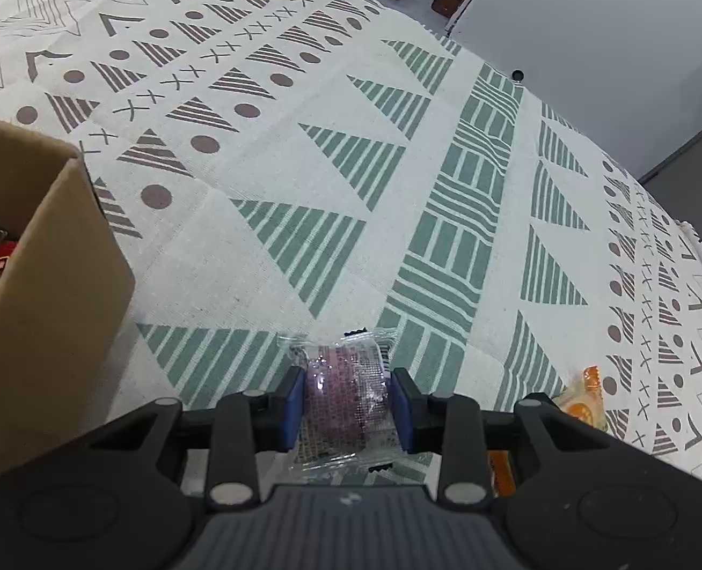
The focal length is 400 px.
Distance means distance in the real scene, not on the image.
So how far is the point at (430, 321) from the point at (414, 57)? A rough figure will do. 27 cm
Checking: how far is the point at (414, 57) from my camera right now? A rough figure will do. 33 cm
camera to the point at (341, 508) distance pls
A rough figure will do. 6 cm
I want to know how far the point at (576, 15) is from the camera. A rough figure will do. 92 cm
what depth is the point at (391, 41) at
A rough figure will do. 34 cm
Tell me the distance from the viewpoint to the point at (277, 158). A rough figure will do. 23 cm
